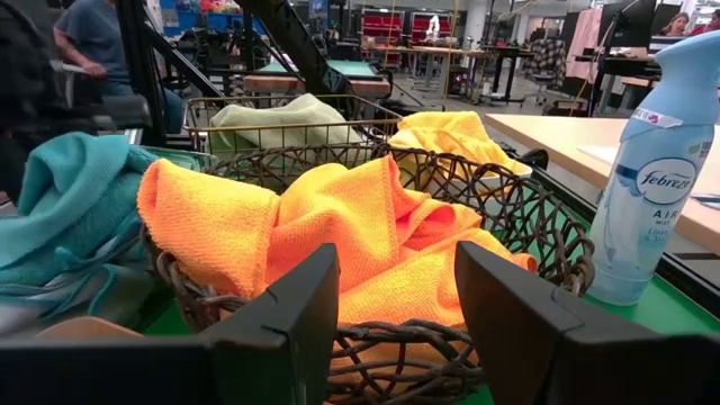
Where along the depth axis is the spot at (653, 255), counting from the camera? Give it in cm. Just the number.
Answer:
33.4
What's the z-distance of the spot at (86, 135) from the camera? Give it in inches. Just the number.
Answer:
10.9
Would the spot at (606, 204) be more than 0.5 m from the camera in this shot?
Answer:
No
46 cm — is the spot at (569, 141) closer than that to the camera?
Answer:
No
